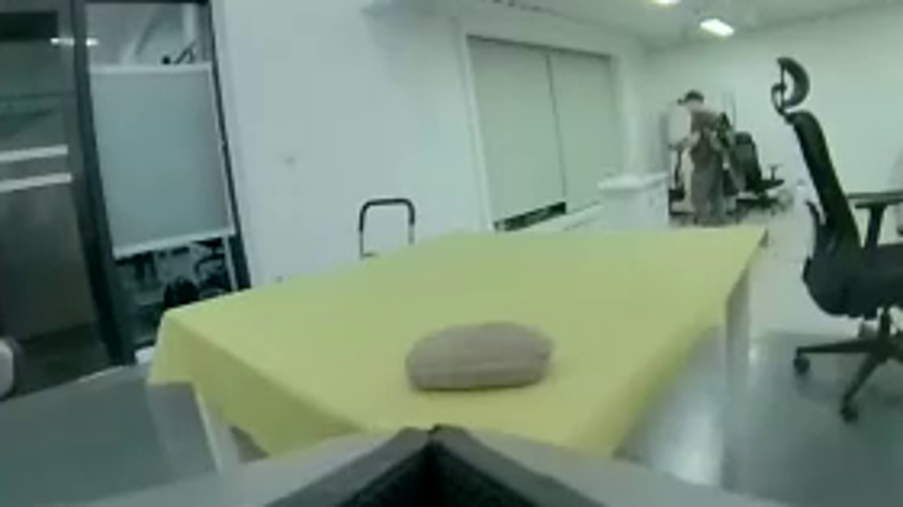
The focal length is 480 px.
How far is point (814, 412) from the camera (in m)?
1.36
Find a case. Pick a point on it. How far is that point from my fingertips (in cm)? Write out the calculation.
Where the fingertips would meet: at (402, 427), depth ≈ 10.7 cm
Case: at (480, 357), depth ≈ 51.8 cm
Ahead = object depth - fingertip depth = 51.8 - 10.7 = 41.1 cm
Right of the fingertips ≈ 6.0 cm
Down from the fingertips ≈ 12.1 cm
Total distance = √(ahead² + right² + down²) = √(41.1² + 6.0² + 12.1²) = 43.3 cm
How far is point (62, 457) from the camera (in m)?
1.75
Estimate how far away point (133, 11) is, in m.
3.02
